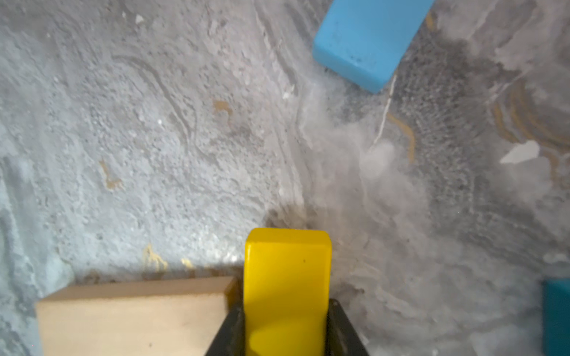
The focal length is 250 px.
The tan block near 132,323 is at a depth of 0.099 m.
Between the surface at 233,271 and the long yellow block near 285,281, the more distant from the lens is the surface at 233,271.
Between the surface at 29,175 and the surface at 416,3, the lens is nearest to the surface at 416,3.
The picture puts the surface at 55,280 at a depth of 0.121 m.
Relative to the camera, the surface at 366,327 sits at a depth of 0.101 m.
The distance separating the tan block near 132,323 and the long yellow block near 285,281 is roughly 0.068 m.
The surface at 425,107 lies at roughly 0.091 m from the camera.
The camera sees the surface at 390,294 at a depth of 0.099 m.
